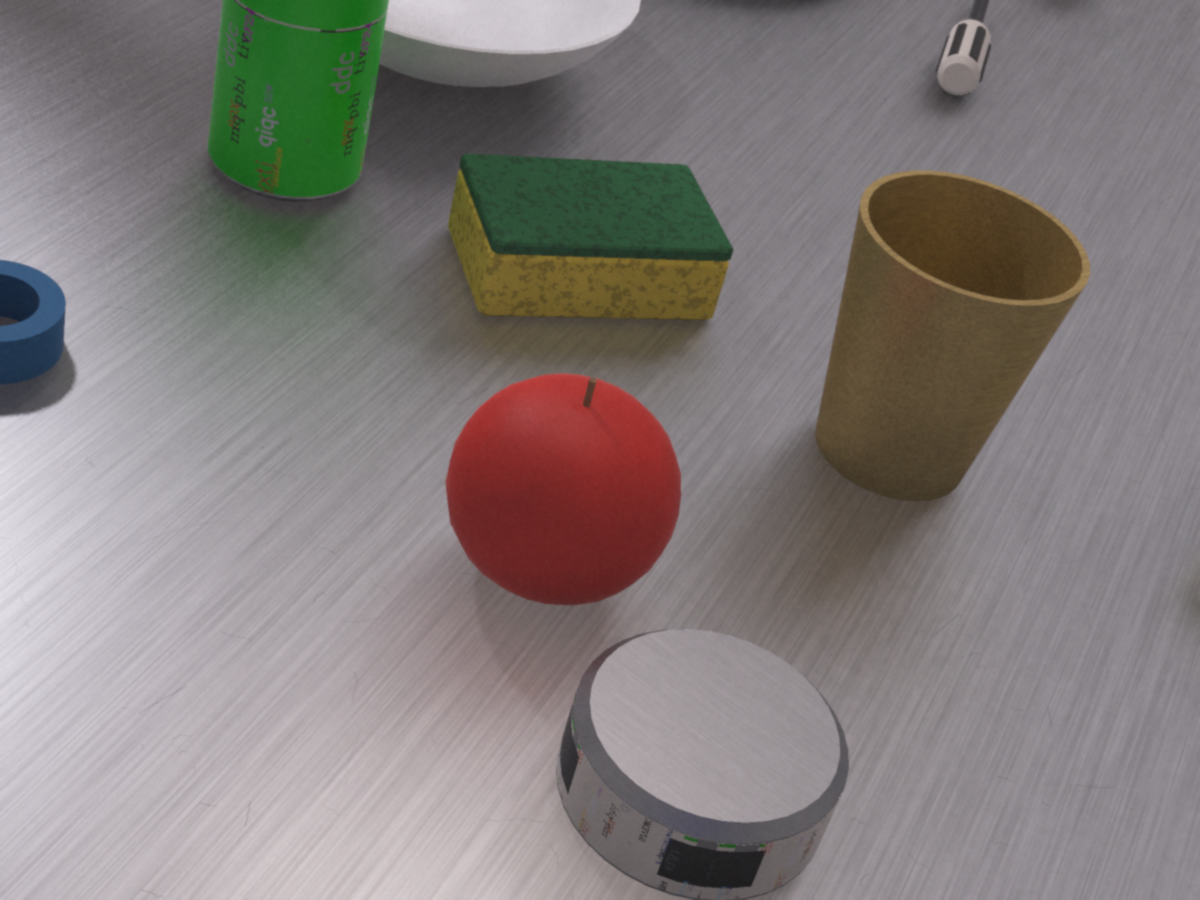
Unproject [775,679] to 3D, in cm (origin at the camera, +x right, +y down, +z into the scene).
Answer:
(5.4, 7.1, 58.8)

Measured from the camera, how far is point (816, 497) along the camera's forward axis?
0.722 m

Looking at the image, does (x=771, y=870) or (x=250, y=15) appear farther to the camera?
(x=250, y=15)

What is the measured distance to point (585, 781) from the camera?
0.555 m

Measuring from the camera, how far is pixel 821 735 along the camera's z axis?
57.4cm

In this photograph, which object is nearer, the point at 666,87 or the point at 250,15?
the point at 250,15

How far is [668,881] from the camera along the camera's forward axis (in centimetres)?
55.1

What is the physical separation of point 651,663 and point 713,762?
0.041m

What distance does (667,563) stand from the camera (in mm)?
674

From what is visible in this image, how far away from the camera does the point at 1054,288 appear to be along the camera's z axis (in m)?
0.712

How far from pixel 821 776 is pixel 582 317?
276 millimetres

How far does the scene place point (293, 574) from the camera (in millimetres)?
629

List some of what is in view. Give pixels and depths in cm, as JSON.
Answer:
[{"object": "cup", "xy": [934, 336], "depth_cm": 67.5}, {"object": "screwdriver", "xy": [965, 53], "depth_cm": 100.9}]

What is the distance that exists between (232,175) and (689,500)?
0.809ft

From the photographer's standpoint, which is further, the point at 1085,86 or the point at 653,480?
the point at 1085,86

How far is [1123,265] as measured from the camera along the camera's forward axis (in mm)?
915

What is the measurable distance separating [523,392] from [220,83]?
0.807 feet

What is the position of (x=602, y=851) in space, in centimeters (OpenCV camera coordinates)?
(0.1, 11.8, 55.8)
